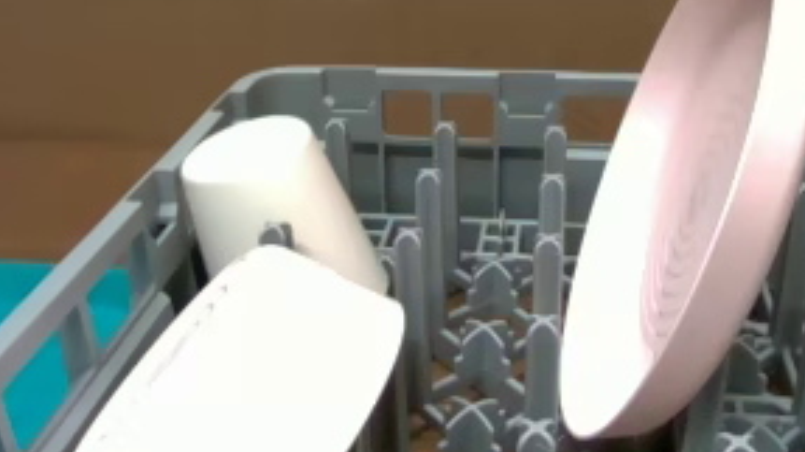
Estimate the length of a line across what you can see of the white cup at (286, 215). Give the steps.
Real size ≈ 6.4 cm
Edge pixels: (201, 244), (347, 195)
Size in pixels = √((347 − 201)² + (244 − 195)²) = 154 px
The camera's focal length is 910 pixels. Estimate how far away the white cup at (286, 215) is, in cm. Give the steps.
Depth = focal length × real size ÷ size in pixels = 910 × 6.4 ÷ 154 = 37.8 cm
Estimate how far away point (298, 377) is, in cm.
26.0
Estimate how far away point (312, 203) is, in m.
0.376
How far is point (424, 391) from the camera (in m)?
0.377
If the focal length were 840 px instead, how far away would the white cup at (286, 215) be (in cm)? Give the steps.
Depth = focal length × real size ÷ size in pixels = 840 × 6.4 ÷ 154 = 34.9 cm
